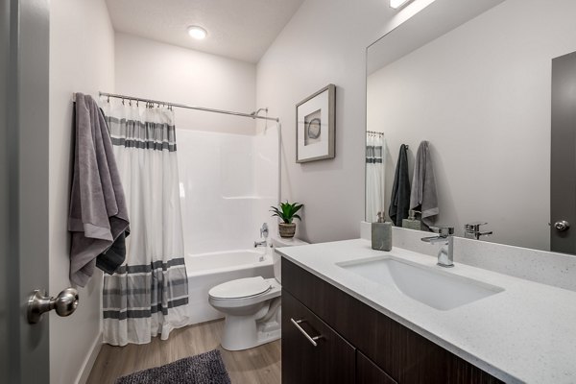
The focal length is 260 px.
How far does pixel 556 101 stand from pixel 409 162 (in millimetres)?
528

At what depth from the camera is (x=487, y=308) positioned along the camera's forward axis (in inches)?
25.0

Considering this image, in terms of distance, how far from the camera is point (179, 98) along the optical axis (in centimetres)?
279

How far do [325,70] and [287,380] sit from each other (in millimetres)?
1855

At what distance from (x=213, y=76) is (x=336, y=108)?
6.17ft

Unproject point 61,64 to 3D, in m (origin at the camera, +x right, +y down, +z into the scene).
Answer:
(-1.10, -0.62, 1.24)

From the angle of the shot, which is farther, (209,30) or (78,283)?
(209,30)

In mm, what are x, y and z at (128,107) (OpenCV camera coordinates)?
(-1287, -684, 2062)

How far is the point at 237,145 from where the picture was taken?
3082mm

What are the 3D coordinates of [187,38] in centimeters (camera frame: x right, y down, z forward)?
(-103, -157, 262)

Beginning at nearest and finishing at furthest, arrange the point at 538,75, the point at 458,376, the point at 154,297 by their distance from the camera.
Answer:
the point at 458,376 → the point at 538,75 → the point at 154,297

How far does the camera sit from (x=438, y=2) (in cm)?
109

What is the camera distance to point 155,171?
2086 mm

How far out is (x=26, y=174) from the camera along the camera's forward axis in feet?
1.57

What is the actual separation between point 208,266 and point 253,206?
844 mm

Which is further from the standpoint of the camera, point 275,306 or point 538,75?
point 275,306

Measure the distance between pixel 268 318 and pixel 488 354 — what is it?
1.80 meters

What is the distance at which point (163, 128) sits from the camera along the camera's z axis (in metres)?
2.15

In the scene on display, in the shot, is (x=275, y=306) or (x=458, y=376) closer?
(x=458, y=376)

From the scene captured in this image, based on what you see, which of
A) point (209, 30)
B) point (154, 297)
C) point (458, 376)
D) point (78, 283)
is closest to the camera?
point (458, 376)

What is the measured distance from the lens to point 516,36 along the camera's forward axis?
87cm

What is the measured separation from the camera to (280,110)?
250 cm

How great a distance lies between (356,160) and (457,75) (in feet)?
2.09
